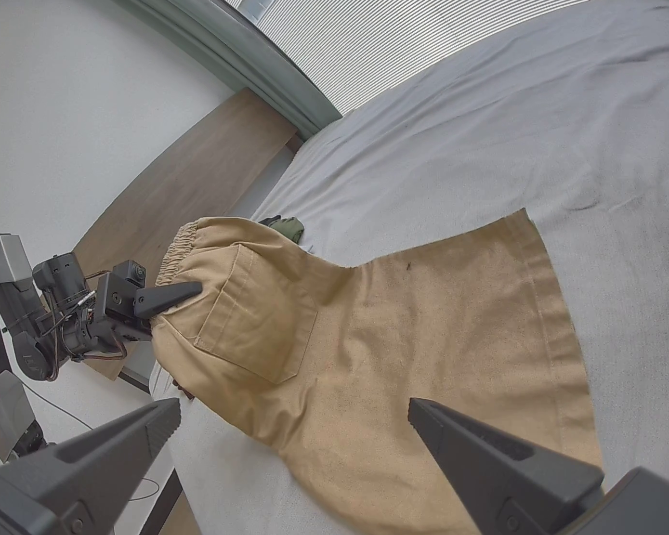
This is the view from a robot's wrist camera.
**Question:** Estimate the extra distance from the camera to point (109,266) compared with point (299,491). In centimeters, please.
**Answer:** 48.4

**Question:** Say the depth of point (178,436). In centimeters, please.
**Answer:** 35.4

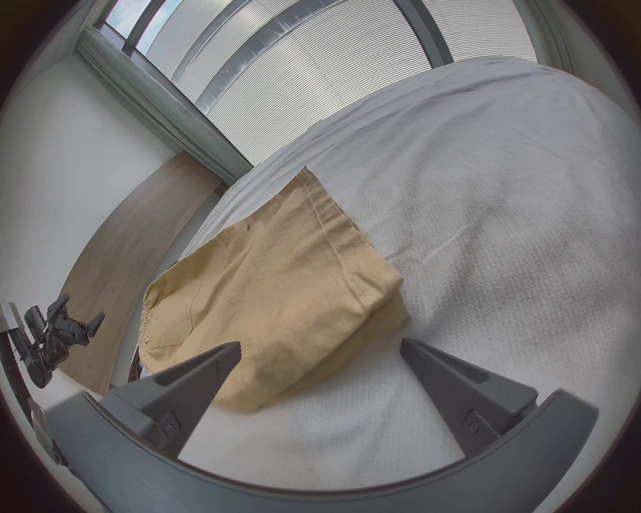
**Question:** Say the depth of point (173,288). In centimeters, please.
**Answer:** 28.9

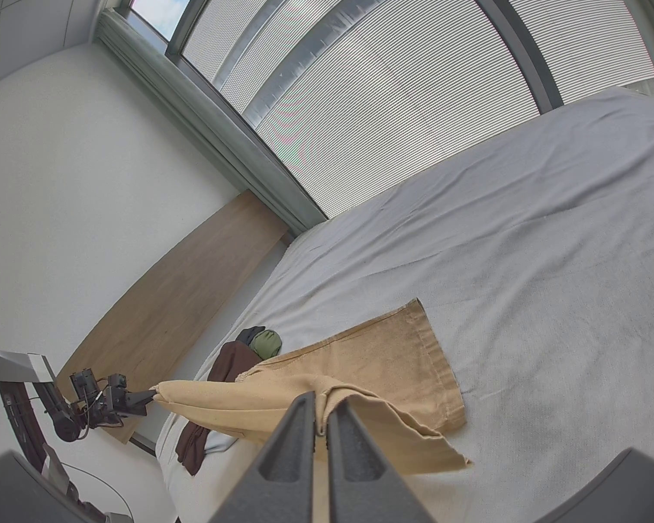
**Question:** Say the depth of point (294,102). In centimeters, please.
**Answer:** 110.2

